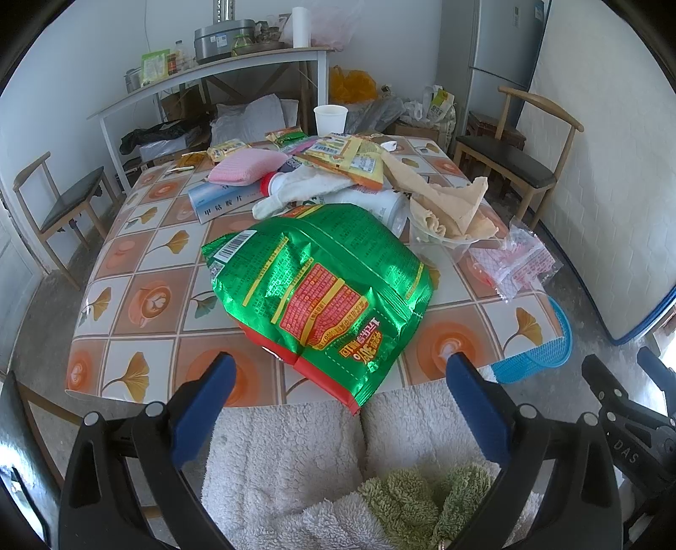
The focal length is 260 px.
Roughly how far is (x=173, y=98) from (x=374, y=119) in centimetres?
139.2

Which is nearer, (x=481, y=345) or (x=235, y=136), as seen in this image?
(x=481, y=345)

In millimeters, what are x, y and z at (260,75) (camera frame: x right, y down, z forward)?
(-568, -1521, 1364)

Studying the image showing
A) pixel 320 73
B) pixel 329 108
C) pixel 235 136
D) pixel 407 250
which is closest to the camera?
pixel 407 250

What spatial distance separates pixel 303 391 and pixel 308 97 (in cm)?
169.9

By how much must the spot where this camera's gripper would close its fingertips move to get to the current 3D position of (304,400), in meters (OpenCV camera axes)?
(-0.025, 0.052, 0.052)

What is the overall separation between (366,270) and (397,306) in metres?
0.040

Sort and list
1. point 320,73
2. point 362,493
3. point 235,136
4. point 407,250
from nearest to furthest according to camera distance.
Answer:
point 362,493 < point 407,250 < point 320,73 < point 235,136

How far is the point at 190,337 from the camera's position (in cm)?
21.7

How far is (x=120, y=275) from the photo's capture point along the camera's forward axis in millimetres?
264

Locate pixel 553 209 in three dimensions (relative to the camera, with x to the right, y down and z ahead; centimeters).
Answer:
(122.7, -43.2, 106.1)

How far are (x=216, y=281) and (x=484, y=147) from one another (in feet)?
3.347

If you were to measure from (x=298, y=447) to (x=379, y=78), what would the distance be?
7.514 ft

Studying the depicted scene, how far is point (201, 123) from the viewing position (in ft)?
3.614

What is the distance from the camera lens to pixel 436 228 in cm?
22.4

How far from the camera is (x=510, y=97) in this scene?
0.761 meters

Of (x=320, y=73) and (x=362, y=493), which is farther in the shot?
(x=320, y=73)

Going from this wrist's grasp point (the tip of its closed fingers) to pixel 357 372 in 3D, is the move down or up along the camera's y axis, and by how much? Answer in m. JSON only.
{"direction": "down", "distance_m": 0.026}

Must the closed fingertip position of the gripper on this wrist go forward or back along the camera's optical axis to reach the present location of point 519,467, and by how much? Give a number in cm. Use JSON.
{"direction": "back", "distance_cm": 8.9}

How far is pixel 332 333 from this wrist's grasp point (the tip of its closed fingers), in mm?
61

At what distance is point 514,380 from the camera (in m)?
0.594

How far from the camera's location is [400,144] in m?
0.475

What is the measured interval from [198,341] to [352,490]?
19.5 centimetres

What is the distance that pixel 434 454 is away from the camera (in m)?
0.179

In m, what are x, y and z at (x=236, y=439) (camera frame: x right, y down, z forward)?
(-0.094, 0.141, 0.194)

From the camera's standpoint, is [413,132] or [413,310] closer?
[413,310]

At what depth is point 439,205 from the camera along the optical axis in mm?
221
